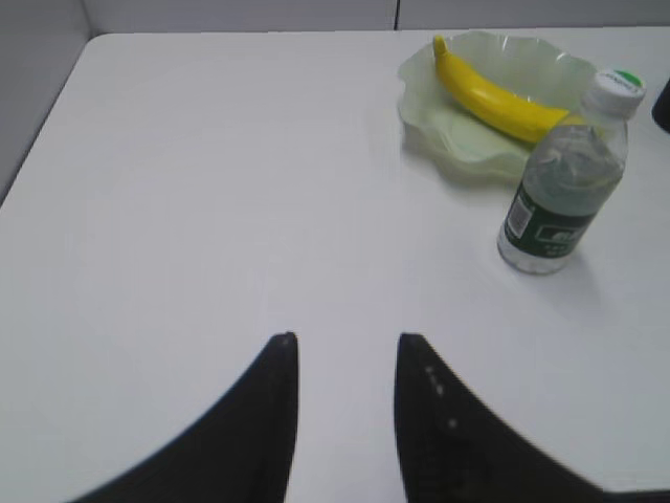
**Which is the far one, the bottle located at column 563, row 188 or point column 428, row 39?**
Point column 428, row 39, by depth.

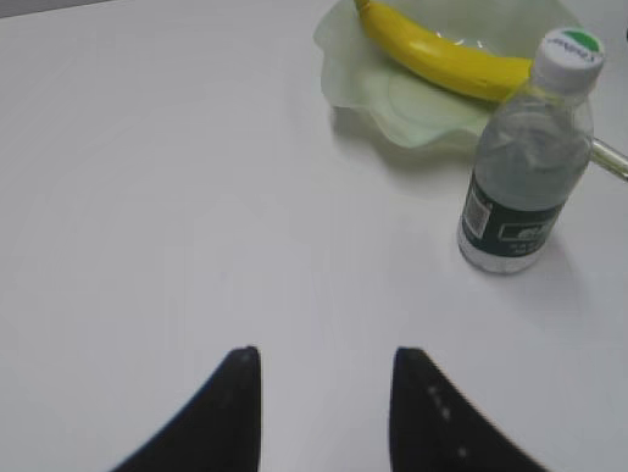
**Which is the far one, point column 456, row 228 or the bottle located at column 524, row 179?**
Point column 456, row 228, by depth.

